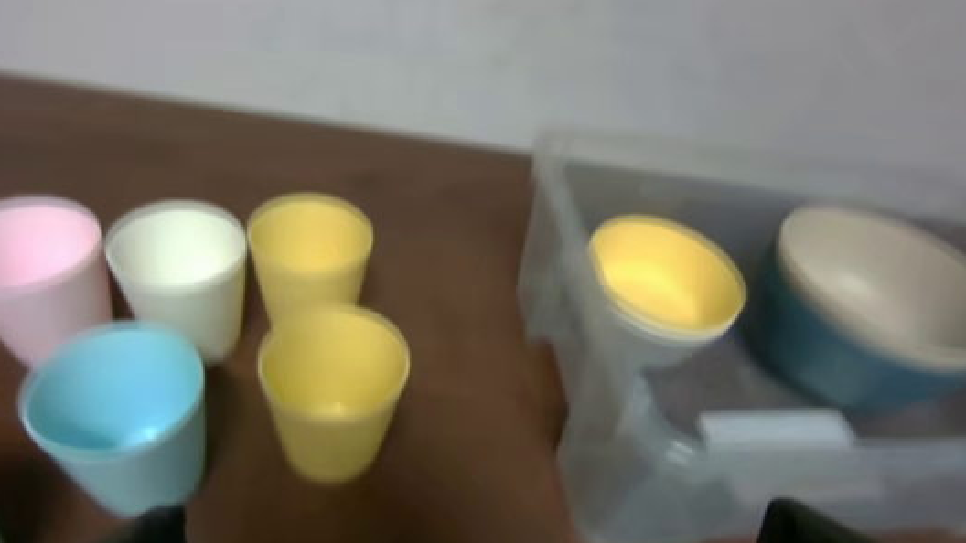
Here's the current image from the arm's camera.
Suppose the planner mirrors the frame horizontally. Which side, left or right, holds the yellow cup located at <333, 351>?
right

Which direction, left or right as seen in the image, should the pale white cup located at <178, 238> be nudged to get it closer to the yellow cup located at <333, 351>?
right

